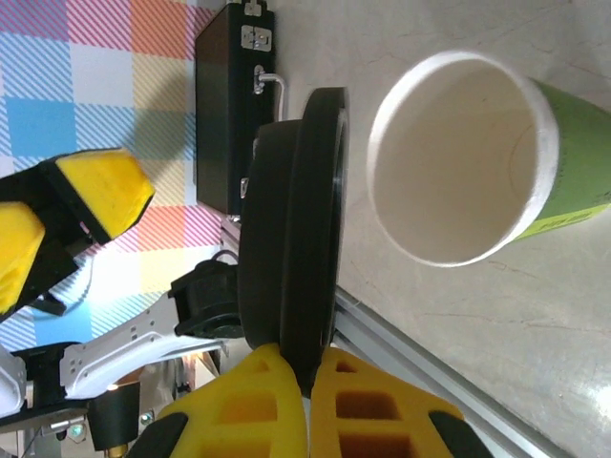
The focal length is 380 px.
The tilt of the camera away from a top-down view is 60 deg.
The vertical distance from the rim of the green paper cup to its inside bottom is 10 cm.
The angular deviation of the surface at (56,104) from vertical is 1 deg.
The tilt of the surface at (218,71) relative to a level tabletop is 1 deg.
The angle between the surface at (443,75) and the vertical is 14 deg.
